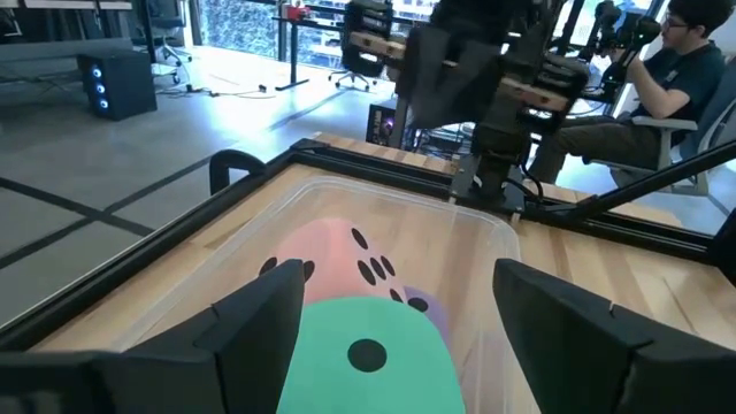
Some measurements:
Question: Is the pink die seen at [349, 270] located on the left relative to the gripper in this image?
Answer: yes

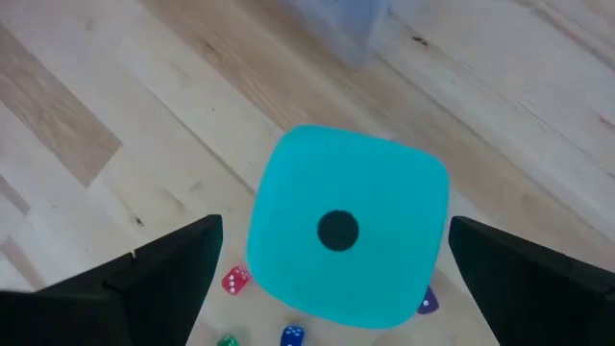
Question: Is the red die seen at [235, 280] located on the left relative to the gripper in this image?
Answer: yes

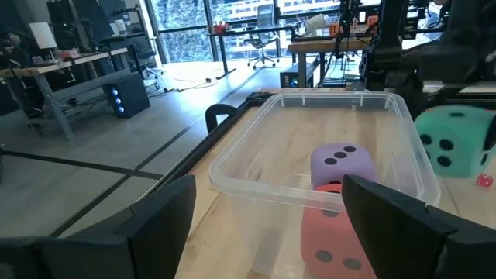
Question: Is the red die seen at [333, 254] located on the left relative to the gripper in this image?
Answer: no

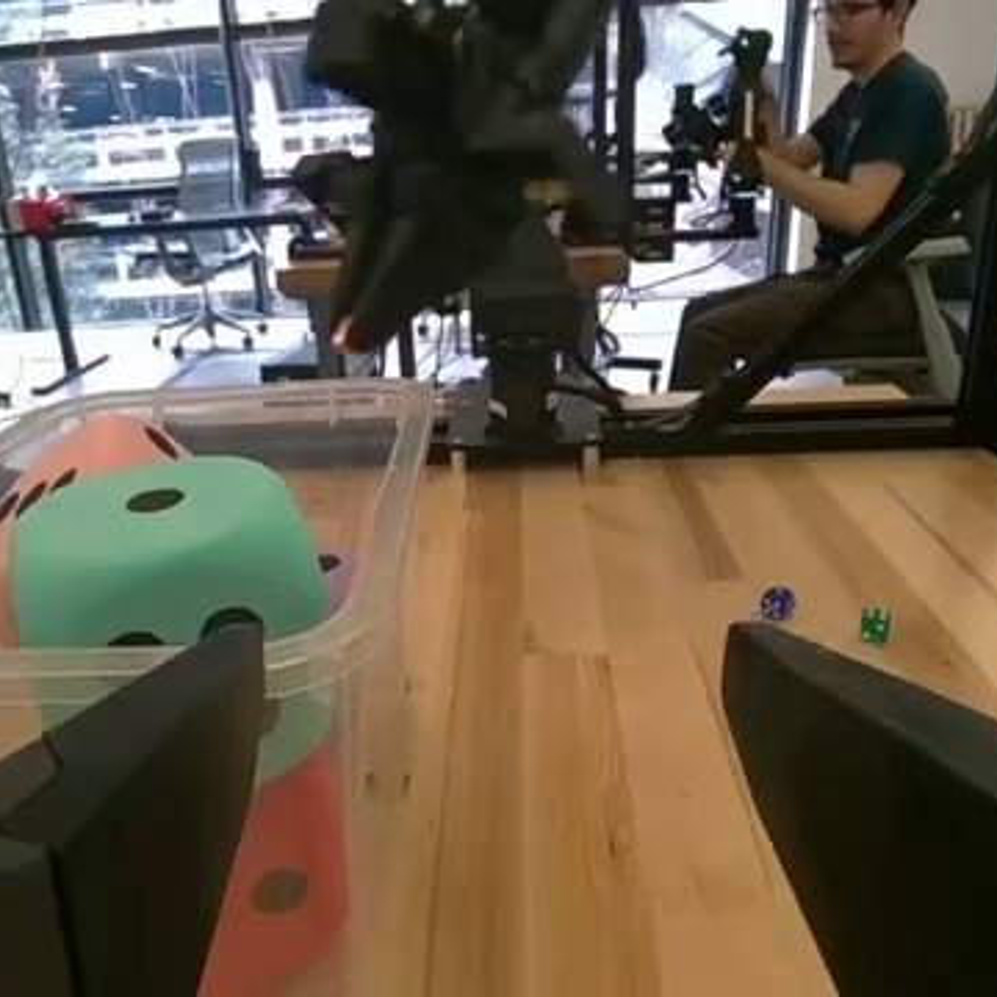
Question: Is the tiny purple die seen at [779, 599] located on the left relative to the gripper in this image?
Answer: no

